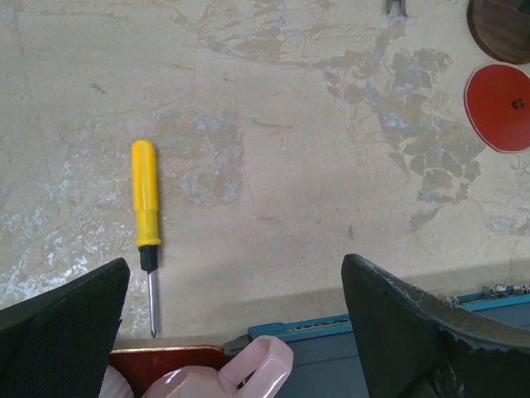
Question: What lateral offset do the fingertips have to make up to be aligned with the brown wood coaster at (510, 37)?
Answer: Just about 25.2 cm right.

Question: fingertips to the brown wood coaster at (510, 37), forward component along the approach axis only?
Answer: Roughly 26.3 cm.

